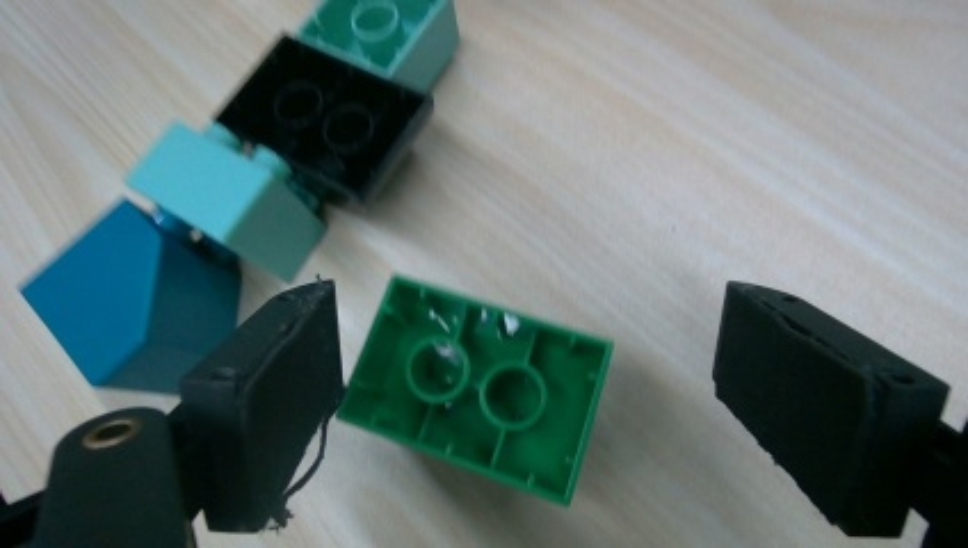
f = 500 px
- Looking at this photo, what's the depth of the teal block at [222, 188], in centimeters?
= 10.9
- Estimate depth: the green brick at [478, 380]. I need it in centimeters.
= 10.3
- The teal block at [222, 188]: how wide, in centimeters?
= 2.4
